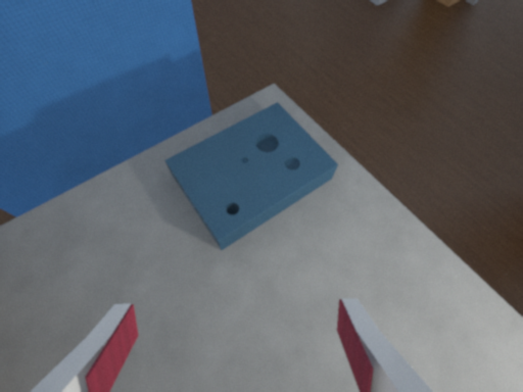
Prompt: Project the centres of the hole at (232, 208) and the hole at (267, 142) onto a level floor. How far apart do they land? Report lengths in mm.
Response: 128

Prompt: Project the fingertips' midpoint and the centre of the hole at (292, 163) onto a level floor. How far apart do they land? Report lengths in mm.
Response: 249

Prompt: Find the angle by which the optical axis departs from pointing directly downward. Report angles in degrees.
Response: 27

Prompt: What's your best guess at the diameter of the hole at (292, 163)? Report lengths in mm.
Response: 25

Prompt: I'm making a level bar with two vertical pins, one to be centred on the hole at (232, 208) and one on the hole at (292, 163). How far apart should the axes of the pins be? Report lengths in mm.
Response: 119

